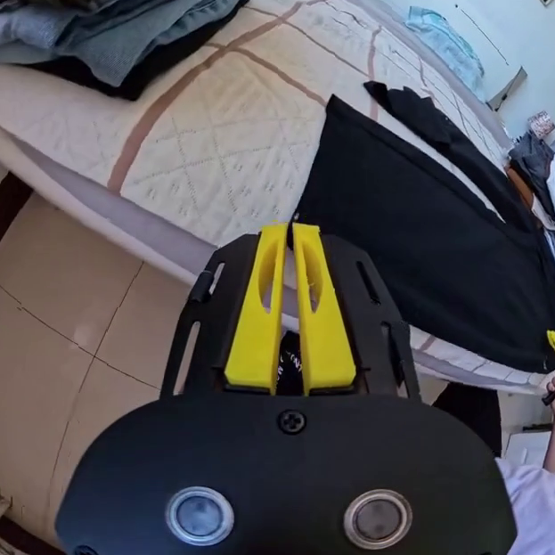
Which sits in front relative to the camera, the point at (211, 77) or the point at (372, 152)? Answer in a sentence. Measured from the camera, the closer of the point at (211, 77) and the point at (372, 152) is the point at (211, 77).
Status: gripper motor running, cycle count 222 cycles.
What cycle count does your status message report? The status message reports 222 cycles.
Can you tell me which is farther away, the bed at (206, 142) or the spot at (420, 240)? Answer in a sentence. Between the bed at (206, 142) and the spot at (420, 240), the one lying at greater depth is the spot at (420, 240).
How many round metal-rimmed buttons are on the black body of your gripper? There are two round metal-rimmed buttons.
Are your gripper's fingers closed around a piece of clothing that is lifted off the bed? No, they aren't.
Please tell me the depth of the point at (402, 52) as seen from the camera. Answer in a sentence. The camera sees the point at (402, 52) at a depth of 0.488 metres.
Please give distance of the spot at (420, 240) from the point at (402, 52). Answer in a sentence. The distance from the spot at (420, 240) to the point at (402, 52) is 0.710 metres.
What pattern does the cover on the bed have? It has a quilted texture with brown lines crossing over a pale background.
